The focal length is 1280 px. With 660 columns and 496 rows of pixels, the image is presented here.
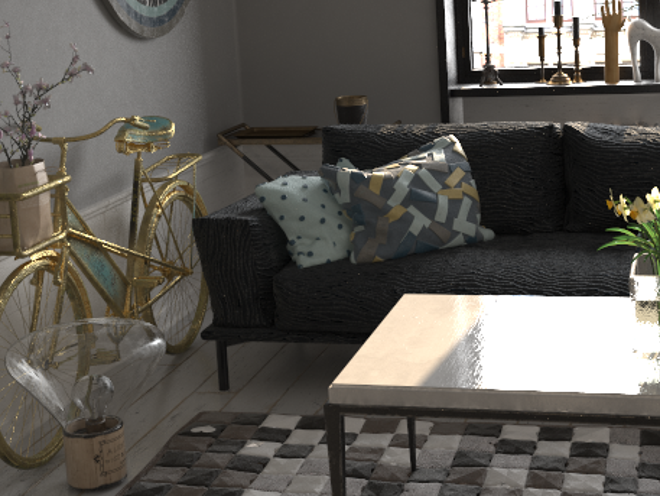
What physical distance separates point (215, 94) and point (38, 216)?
2.05 metres

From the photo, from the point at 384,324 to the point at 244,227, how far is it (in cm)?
111

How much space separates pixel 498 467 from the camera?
11.5 ft

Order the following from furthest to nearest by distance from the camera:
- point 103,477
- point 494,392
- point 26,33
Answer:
point 26,33
point 103,477
point 494,392

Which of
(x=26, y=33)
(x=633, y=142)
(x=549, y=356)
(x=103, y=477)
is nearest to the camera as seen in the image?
(x=549, y=356)

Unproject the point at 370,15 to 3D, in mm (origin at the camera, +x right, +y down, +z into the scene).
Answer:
(178, -1024, 5568)

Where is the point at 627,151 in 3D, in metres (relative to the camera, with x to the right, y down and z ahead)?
(1.01, -0.33, 4.30)

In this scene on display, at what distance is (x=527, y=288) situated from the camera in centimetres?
396

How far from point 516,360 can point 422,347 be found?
0.24m

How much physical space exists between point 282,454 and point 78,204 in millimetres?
1223

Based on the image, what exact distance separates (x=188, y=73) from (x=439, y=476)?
7.81 ft

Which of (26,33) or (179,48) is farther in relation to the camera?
(179,48)

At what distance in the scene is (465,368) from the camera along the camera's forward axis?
2829 mm

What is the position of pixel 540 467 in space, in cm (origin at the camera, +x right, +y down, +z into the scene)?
(57, 59, 349)

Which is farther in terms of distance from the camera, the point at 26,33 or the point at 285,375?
the point at 285,375

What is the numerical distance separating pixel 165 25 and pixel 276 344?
1.31 meters

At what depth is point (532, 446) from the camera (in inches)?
144

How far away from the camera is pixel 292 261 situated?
433 cm

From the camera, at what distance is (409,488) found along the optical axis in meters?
3.43

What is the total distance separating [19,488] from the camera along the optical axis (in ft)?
12.0

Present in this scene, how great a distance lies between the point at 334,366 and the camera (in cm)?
449

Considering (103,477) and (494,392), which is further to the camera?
(103,477)

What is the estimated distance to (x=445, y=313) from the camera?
3245mm
